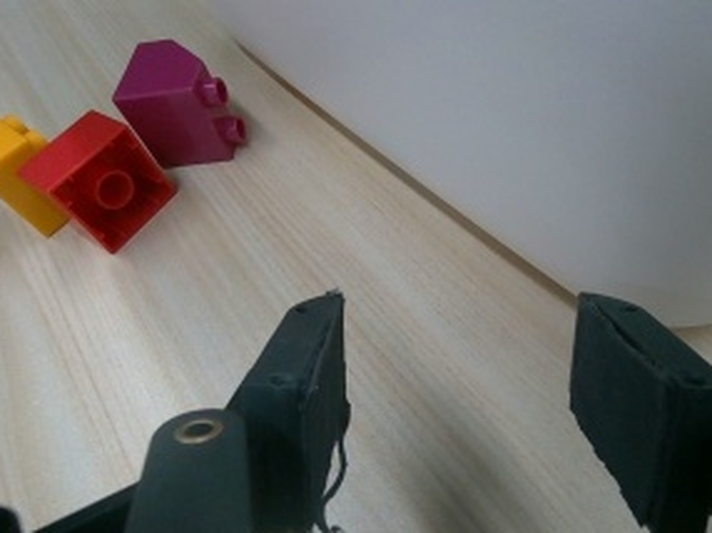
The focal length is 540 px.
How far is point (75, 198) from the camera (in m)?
0.166
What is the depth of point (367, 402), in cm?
14.2
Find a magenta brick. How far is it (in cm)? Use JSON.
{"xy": [170, 95], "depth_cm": 17.5}
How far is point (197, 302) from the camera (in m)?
0.167
